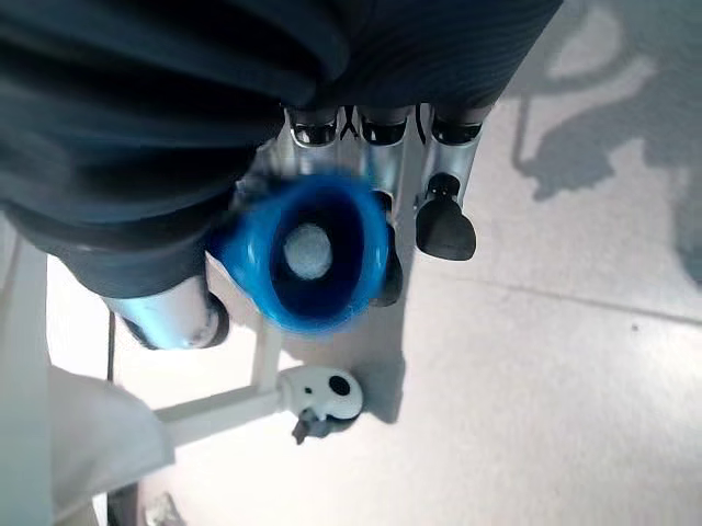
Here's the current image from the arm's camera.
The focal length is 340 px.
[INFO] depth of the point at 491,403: 19 inches.
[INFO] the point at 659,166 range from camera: 14 inches.
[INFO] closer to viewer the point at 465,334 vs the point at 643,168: The point at 643,168.
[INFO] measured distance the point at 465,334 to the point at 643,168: 11 inches.
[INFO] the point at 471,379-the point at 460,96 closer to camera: The point at 460,96.
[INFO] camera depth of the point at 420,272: 22 inches.
